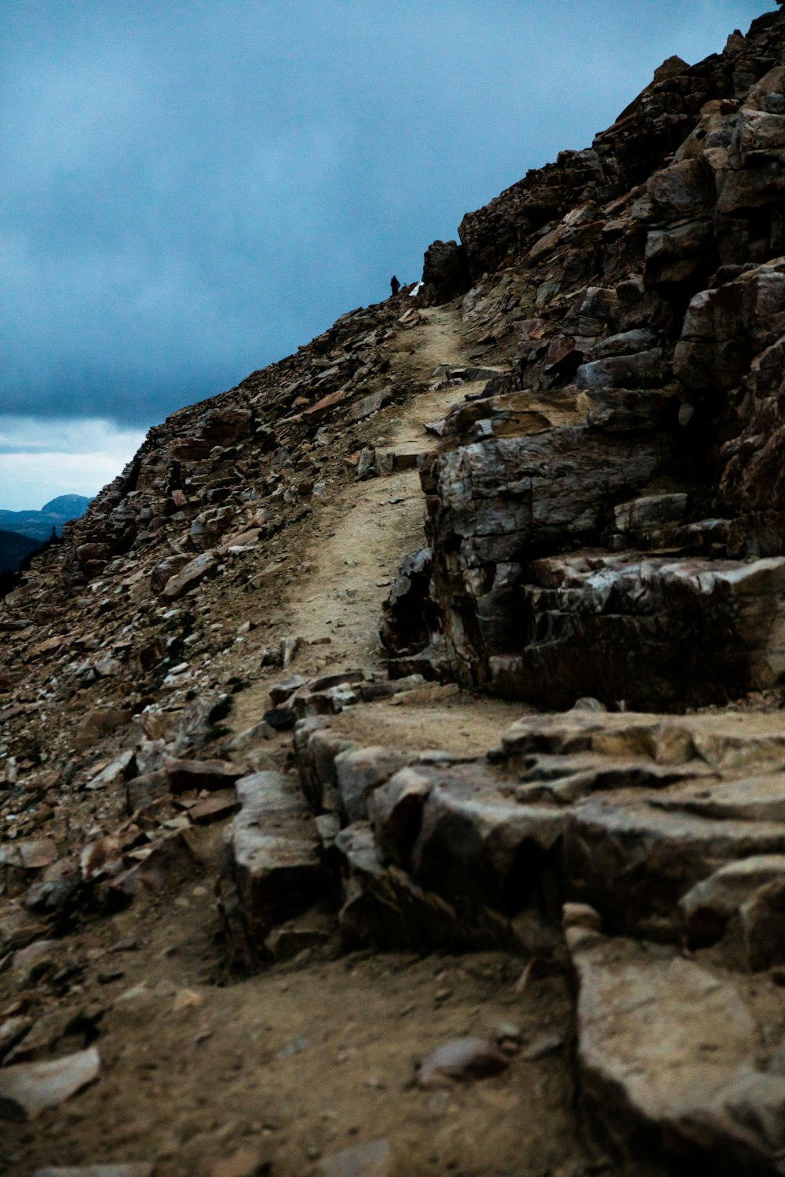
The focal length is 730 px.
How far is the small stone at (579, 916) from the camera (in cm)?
456.6
